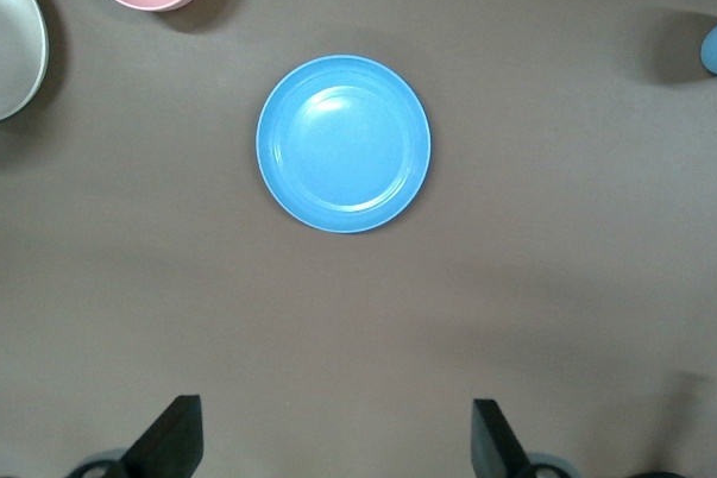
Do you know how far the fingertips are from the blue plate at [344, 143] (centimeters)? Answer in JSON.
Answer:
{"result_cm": 41.4}
